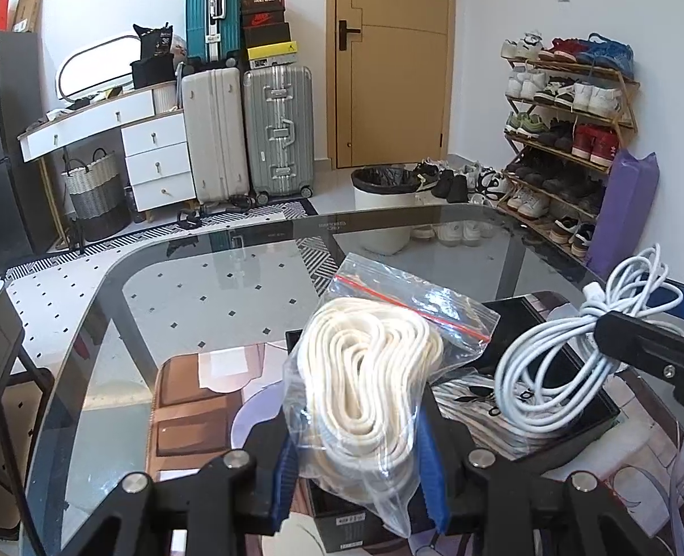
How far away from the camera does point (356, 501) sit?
9.7 cm

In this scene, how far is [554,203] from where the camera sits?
157.6 centimetres

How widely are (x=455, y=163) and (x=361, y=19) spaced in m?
1.212

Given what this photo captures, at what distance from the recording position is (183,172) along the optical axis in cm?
162.1

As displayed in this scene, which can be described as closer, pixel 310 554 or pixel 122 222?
pixel 310 554

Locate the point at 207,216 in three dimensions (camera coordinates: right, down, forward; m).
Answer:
(-0.713, -0.332, 1.733)

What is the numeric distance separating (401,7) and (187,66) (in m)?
1.439

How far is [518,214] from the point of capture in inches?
64.62

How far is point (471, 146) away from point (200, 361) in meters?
2.421

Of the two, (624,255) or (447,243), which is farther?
(624,255)

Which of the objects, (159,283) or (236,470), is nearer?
(236,470)

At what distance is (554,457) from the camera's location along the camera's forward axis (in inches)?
5.60

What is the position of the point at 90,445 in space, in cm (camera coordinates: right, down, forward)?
(-20.9, 13.0, 20.4)

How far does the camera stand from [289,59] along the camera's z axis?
1.554m

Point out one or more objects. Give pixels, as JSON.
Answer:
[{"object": "black box", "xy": [578, 424]}, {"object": "cable", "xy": [561, 361]}, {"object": "glass table", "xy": [192, 311]}]

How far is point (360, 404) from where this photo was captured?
10.3 cm

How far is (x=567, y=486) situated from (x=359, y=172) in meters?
1.319

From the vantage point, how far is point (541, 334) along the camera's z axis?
0.131 m
